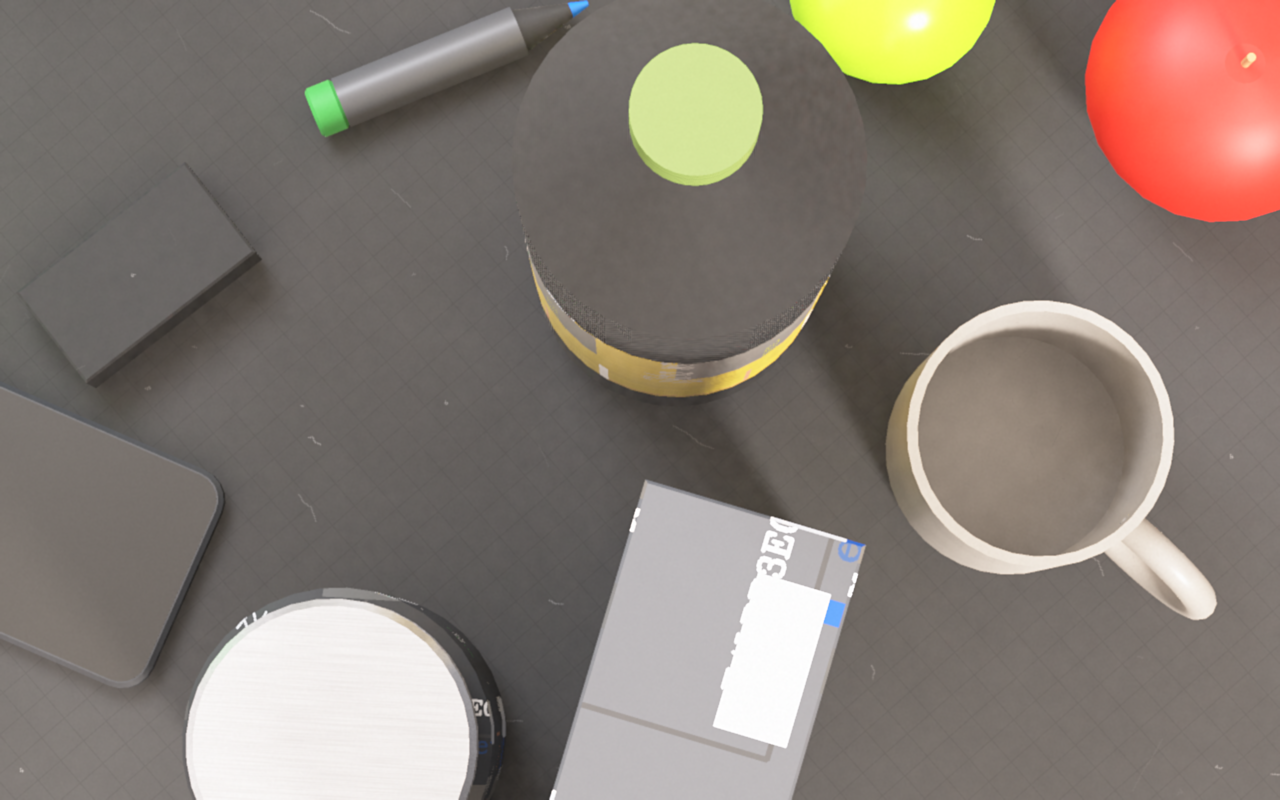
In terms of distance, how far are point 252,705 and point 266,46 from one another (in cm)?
24.8

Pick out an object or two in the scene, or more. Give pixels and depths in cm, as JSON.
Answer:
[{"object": "marker", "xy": [434, 65], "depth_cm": 107.3}]

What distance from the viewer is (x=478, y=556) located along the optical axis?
1.078m

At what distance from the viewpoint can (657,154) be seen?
2.540 feet

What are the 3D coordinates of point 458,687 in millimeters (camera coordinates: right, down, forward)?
(-49, 78, 937)

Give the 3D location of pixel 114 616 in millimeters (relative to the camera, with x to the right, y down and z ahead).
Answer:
(-163, 67, 1068)

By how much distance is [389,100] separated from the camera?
3.527ft

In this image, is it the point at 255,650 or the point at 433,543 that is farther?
the point at 433,543

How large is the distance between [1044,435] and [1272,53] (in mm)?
142

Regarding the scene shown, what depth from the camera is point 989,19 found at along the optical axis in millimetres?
1092

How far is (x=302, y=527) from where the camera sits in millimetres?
1079

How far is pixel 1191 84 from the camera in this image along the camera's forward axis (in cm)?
101.5

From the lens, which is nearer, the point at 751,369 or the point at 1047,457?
the point at 751,369

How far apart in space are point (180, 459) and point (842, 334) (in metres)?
0.210

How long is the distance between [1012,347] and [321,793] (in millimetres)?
278

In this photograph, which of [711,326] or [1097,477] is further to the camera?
[1097,477]

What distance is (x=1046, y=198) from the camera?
1087 millimetres

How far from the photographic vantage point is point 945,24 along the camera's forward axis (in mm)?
1039
